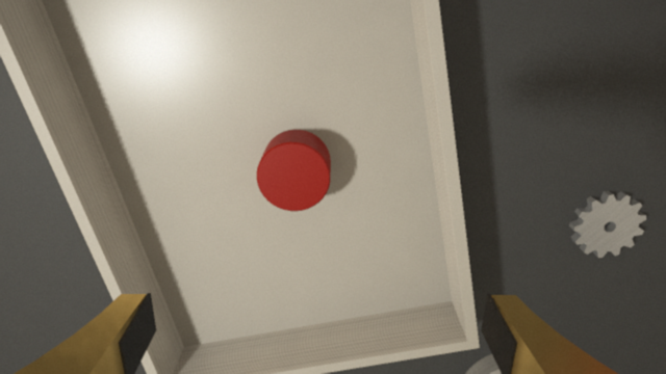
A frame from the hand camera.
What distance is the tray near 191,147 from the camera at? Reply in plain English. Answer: Around 311mm.
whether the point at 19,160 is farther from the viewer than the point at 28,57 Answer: yep
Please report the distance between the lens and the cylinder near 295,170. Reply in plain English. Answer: 284mm or so.
